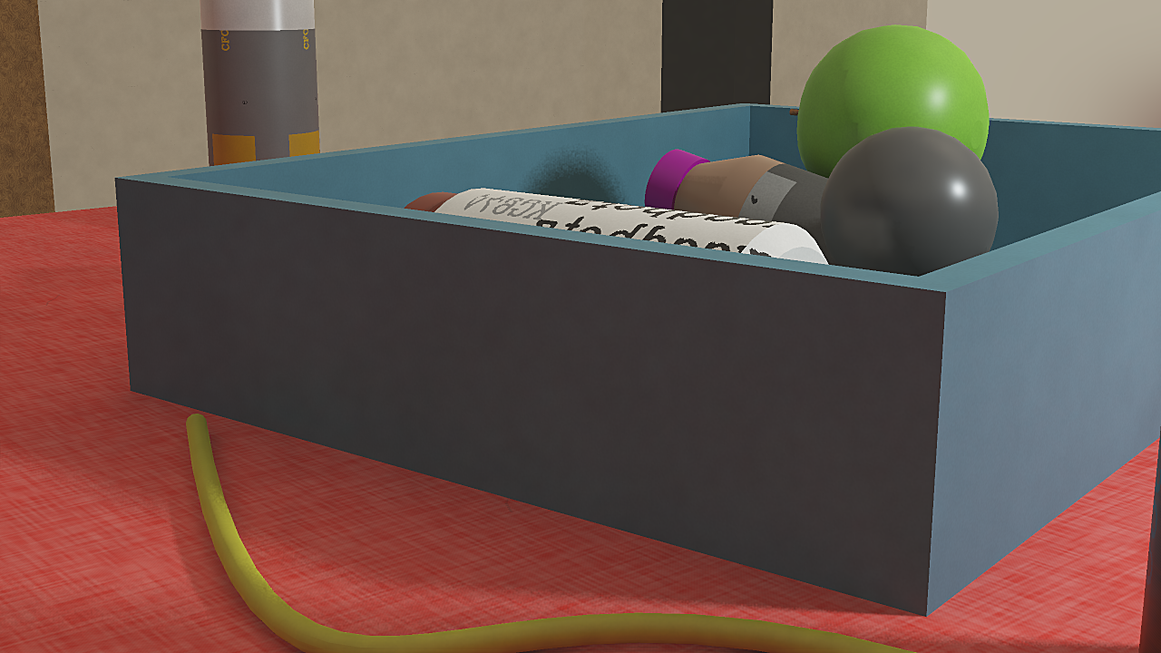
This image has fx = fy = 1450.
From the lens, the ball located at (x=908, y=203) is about 0.446 meters away.
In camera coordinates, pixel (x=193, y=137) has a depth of 3.977 meters.
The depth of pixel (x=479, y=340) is 0.398 meters.
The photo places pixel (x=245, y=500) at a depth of 0.400 meters.
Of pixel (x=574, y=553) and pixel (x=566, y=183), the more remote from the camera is pixel (x=566, y=183).
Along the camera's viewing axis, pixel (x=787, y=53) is 5.444 meters out.
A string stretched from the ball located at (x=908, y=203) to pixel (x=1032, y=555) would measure 0.127 meters.
